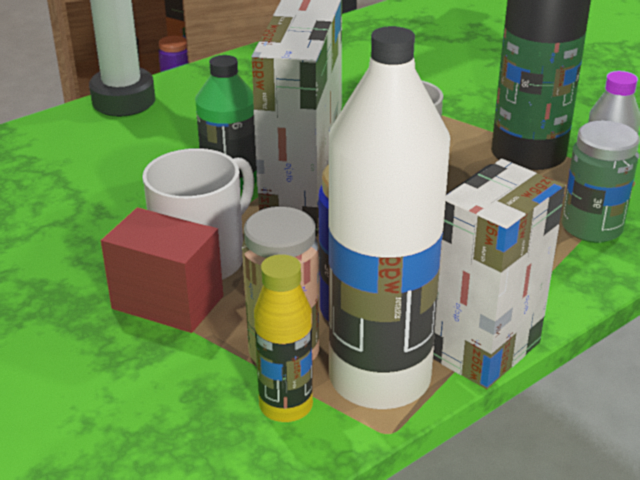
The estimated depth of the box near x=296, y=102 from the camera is 944 mm.
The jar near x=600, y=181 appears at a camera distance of 971 mm.
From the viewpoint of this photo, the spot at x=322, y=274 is 889 mm away.
